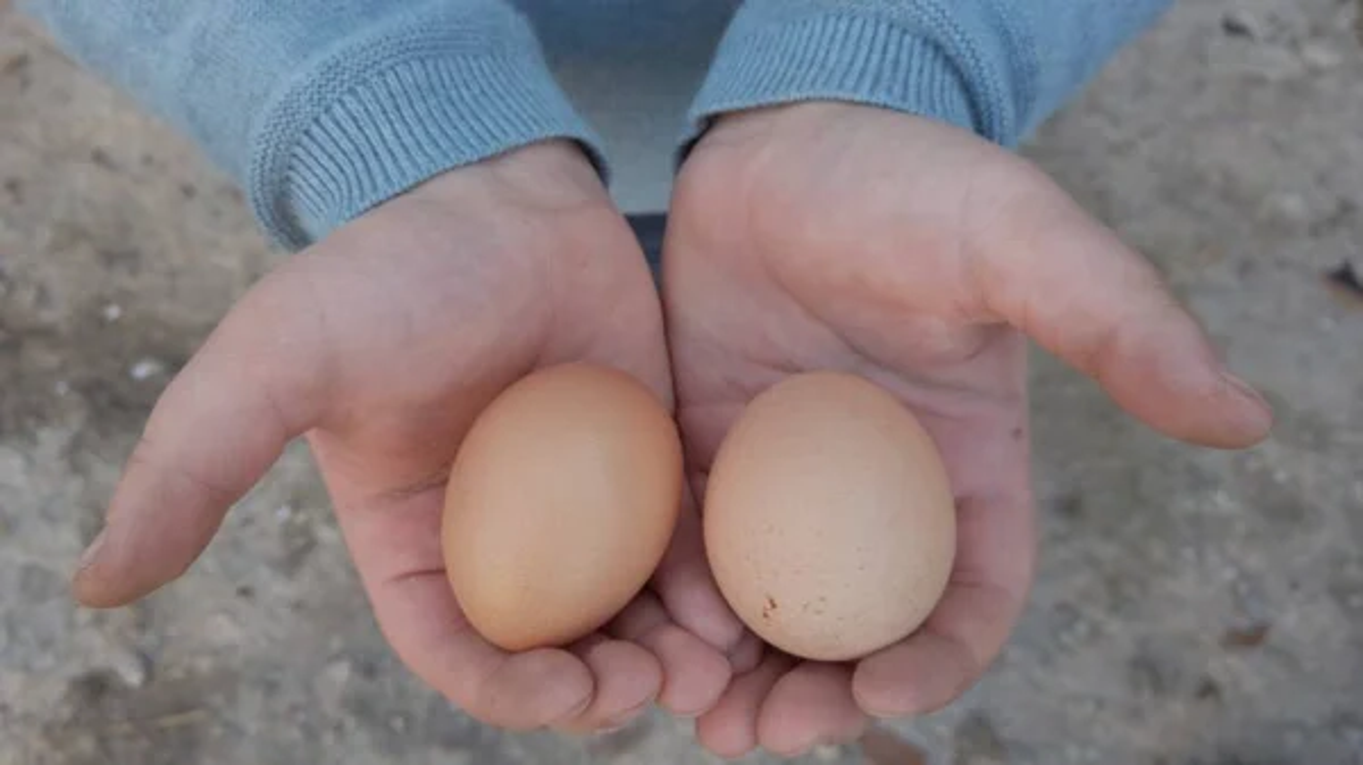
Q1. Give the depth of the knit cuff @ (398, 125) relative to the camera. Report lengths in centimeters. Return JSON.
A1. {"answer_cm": 47.1}

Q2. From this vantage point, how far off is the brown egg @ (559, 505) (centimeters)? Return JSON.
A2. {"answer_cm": 43.2}

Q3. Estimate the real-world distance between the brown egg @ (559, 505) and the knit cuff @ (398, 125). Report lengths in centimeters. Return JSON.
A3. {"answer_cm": 9.1}

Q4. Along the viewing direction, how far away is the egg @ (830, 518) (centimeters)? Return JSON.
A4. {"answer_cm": 42.5}

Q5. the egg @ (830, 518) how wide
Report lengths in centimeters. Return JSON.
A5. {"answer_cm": 4.6}

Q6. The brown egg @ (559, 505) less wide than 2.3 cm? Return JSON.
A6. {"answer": false}

